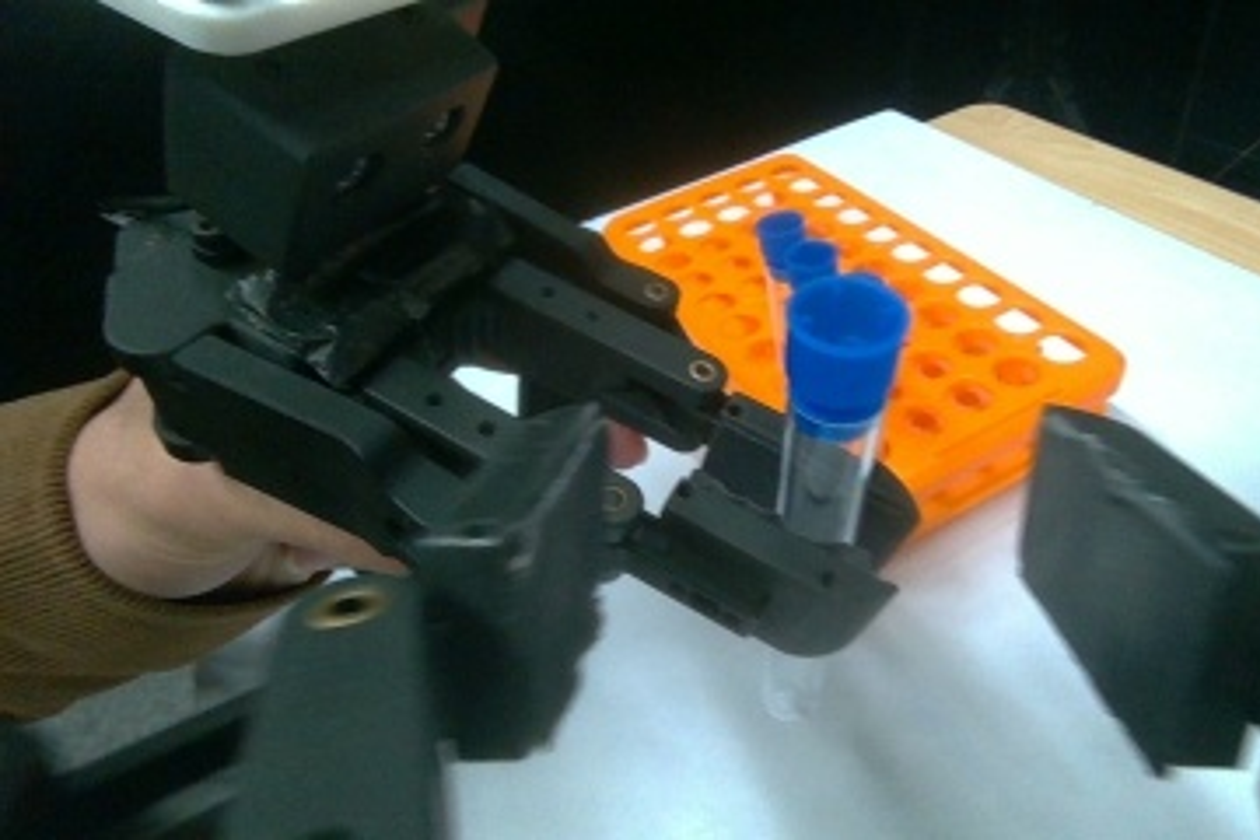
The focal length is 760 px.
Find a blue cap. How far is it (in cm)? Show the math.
Pixel: (848, 313)
Opposite edges: (840, 425), (851, 278)
Span in pixels = √((851 - 840)² + (425 - 278)²) = 147 px
Physical span ≈ 2.0 cm
Depth = focal length × physical span / span in pixels = 760 × 2.0 / 147 = 10.3 cm
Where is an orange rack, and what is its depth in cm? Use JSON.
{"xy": [1002, 358], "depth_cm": 28.3}
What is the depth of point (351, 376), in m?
0.122
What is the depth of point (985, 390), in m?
0.273
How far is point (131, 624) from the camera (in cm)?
17.2
